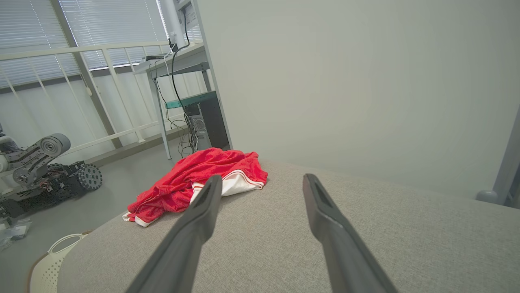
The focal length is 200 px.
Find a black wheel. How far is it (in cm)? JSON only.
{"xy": [89, 174], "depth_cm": 143.8}
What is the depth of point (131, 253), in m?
0.312
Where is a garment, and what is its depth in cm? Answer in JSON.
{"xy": [174, 191], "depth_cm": 37.6}
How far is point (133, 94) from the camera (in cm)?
205.2
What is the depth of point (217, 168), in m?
0.416
